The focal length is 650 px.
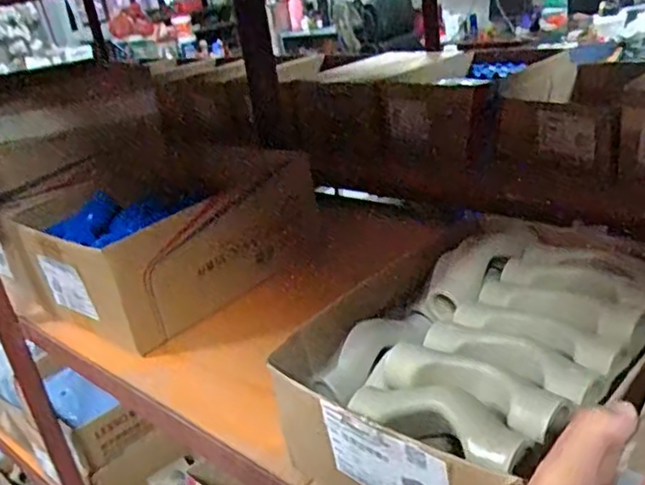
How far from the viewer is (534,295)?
46.6 cm

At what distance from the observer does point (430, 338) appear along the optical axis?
443 millimetres

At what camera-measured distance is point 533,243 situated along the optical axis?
55.1 centimetres

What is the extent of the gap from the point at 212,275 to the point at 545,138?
56.4 centimetres

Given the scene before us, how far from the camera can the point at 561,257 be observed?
0.53 metres

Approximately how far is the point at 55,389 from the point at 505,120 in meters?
0.80

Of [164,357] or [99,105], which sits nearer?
[164,357]

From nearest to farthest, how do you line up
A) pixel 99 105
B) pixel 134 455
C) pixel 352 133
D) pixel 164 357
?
1. pixel 164 357
2. pixel 99 105
3. pixel 134 455
4. pixel 352 133

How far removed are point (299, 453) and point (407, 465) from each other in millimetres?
129

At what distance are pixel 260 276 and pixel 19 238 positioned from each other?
265 millimetres

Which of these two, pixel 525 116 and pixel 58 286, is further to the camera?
pixel 525 116

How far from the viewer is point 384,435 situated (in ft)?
1.20

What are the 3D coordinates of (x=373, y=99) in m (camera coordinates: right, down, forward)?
(0.098, -0.271, 1.244)

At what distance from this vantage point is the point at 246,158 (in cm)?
73.7

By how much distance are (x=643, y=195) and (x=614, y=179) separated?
0.153 ft

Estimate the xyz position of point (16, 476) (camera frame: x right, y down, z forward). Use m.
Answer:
(-0.606, 0.464, 1.294)

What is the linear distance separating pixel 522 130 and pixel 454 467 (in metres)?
0.77

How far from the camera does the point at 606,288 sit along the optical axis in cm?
45.8

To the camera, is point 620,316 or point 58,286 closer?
point 620,316

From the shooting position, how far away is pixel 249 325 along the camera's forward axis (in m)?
0.76

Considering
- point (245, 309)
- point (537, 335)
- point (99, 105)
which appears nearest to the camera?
point (537, 335)

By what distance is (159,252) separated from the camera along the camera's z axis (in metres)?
0.67

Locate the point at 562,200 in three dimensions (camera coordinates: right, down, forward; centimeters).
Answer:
(36.9, -6.5, 100.0)
